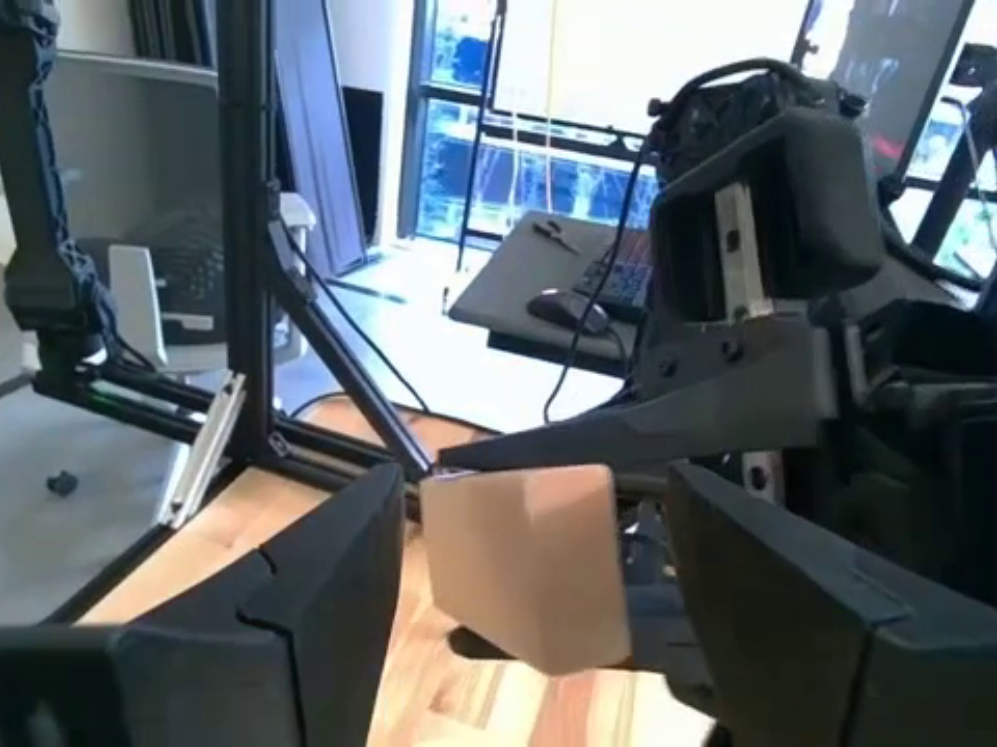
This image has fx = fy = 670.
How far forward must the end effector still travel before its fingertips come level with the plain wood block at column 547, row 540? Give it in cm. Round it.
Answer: 2 centimeters
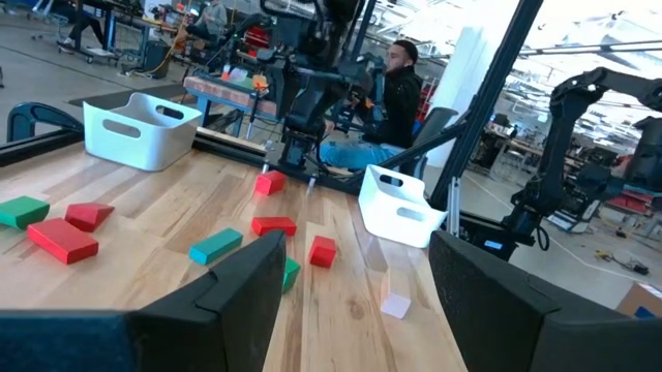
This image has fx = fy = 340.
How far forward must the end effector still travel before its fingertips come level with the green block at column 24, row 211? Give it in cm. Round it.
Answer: 21 centimeters
